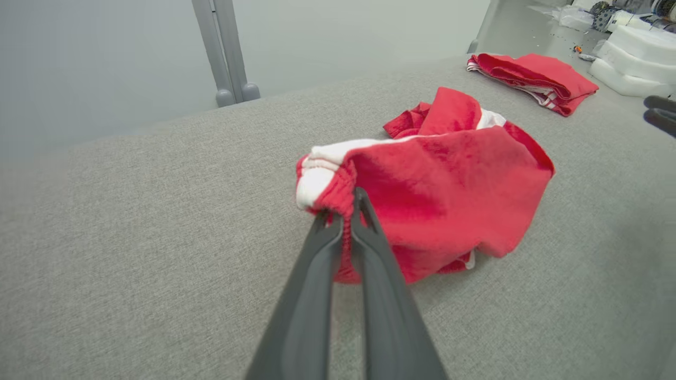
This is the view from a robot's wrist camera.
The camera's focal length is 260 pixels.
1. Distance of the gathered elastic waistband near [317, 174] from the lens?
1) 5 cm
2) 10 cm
2
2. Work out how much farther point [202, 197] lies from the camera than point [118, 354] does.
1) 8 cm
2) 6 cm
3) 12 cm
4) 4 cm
1
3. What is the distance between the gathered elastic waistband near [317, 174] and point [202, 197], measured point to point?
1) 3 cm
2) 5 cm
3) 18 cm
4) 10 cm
3
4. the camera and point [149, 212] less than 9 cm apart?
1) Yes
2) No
2
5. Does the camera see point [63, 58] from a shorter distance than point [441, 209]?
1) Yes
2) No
2
